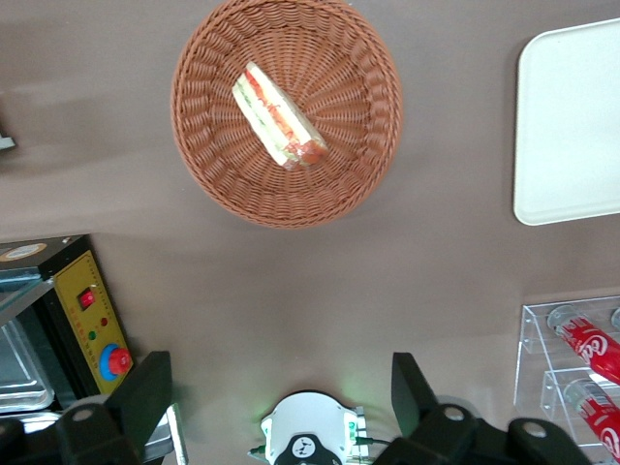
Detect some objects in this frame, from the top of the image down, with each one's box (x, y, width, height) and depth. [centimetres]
- brown wicker basket: [171, 0, 231, 229]; 48.4 cm
- white tray: [513, 18, 107, 207]; 53.5 cm
- wrapped sandwich: [232, 62, 95, 108]; 42.3 cm
- clear acrylic rack: [513, 296, 107, 168]; 68.5 cm
- red coca-cola bottle: [547, 305, 73, 80]; 54.1 cm
- red coca-cola bottle: [564, 379, 56, 84]; 58.1 cm

